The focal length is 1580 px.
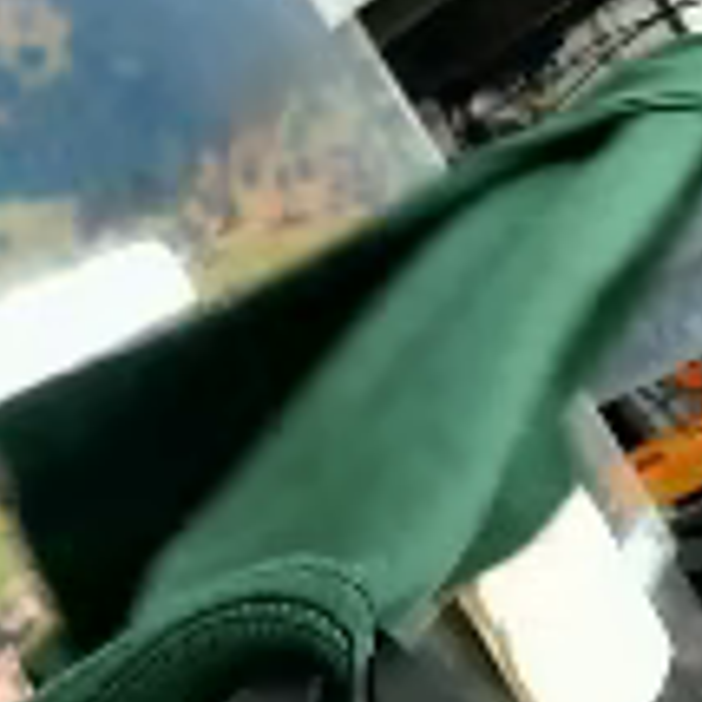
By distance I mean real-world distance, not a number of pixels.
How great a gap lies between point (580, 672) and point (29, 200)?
48.1cm

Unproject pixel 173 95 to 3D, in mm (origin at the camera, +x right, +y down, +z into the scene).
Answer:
(-115, -165, 1032)

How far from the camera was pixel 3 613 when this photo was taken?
708 millimetres

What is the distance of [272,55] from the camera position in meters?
1.16

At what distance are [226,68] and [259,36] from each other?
6.9 centimetres

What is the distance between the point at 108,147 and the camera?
3.102ft

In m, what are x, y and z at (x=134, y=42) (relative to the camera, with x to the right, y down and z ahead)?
(-0.139, -0.198, 1.025)

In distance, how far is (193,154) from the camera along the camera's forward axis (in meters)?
1.01

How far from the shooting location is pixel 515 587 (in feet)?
3.37

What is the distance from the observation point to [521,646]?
999mm

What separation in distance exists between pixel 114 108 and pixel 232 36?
18.3 cm

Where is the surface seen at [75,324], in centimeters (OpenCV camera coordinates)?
(-14.7, -1.4, 84.5)

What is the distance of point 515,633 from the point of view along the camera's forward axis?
100.5cm

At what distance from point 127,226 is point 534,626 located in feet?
1.21

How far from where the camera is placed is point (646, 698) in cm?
110.6

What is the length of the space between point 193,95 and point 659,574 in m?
0.52

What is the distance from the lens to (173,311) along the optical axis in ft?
3.01
